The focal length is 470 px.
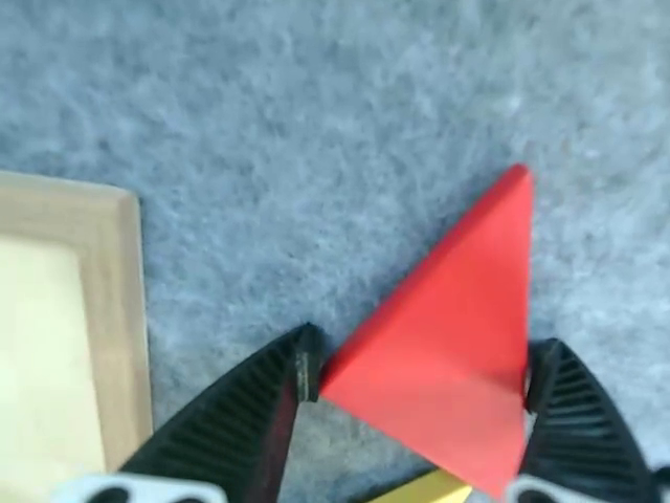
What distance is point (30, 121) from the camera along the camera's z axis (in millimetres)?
94

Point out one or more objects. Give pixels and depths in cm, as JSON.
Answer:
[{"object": "red triangle", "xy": [450, 345], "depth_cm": 10.6}]

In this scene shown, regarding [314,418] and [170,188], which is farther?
[314,418]

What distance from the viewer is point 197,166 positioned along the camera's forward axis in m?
0.097

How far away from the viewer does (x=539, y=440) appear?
0.084 meters

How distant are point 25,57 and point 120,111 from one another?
1.9cm

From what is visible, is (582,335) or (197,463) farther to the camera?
(582,335)

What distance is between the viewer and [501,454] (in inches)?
4.74

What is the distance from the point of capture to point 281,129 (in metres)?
0.094

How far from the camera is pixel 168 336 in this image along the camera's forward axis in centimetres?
11.6

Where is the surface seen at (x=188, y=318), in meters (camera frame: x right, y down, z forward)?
(-0.038, 0.016, 0.114)

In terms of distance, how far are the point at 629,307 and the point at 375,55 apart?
0.264 feet

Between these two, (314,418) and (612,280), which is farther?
(314,418)

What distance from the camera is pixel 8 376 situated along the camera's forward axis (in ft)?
0.395

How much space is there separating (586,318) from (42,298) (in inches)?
4.99

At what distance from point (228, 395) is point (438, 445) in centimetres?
5.7

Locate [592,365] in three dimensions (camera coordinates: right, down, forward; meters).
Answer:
(0.060, 0.028, 0.117)

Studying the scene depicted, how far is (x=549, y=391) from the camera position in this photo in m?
0.095
